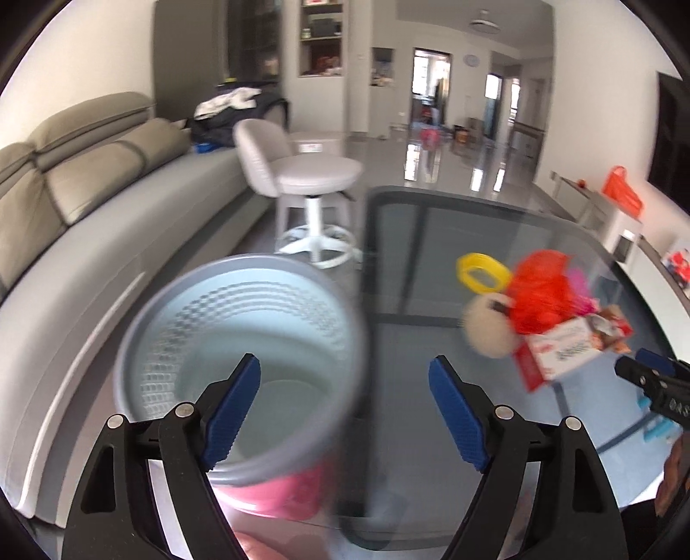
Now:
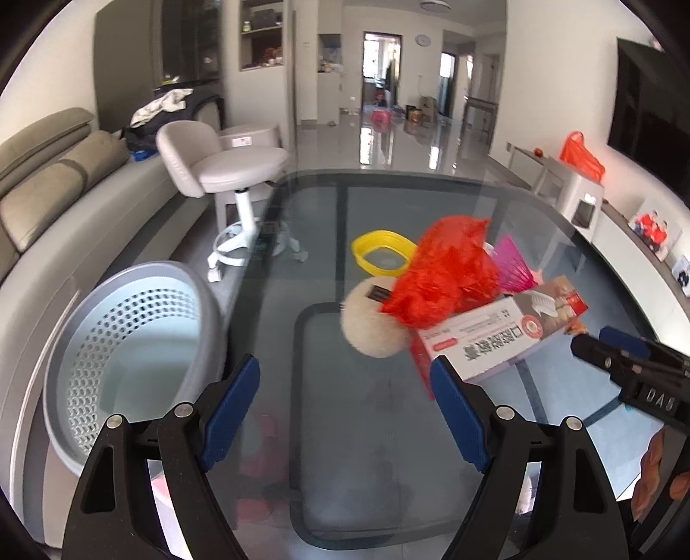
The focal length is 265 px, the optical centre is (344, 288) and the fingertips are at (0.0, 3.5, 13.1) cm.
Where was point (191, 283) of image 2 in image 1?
[315, 279]
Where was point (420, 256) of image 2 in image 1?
[518, 279]
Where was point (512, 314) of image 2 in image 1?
[583, 330]
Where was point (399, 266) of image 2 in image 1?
[495, 285]
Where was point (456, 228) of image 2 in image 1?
[551, 260]
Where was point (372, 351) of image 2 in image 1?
[490, 352]
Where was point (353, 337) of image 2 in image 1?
[477, 340]
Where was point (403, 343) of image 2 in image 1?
[512, 347]
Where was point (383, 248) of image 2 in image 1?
[478, 269]
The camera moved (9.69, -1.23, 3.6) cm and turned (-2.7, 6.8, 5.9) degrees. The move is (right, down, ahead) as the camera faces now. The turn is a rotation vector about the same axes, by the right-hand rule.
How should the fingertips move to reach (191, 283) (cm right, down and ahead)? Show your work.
In image 1: (315, 279)
Lens distortion: too large to triangulate
Depth ≈ 23.5 cm
Right of the camera ≈ -15.4 cm
Down from the camera ≈ -0.5 cm
Offset = (right, down, depth) - fingertips = (-15.4, -0.5, 23.5) - (0.0, 3.5, 13.1) = (-15.4, -4.0, 10.4) cm
Would the fingertips close on that exact spot? no
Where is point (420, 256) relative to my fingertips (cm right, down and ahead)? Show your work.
In image 1: (518, 279)
Lens distortion: too large to triangulate
Depth ≈ 21.5 cm
Right of the camera ≈ 6.4 cm
Down from the camera ≈ -2.8 cm
Offset = (right, down, depth) - fingertips = (6.4, -2.8, 21.5) - (0.0, 3.5, 13.1) = (6.4, -6.3, 8.4) cm
Would the fingertips close on that exact spot? no
